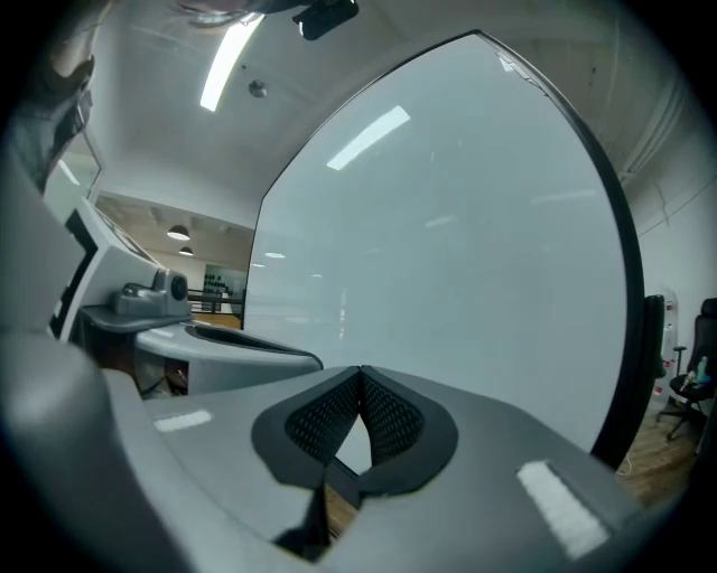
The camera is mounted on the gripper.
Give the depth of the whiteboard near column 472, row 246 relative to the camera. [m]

I'd say 0.149 m.

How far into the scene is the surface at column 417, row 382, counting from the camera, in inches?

About 3.2 in.

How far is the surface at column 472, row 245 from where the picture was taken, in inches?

5.9 in.

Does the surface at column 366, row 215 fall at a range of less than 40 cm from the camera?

Yes

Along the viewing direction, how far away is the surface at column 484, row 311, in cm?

Its depth is about 13.7 cm.

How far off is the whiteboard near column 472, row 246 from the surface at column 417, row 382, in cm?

I'd say 14.0 cm.

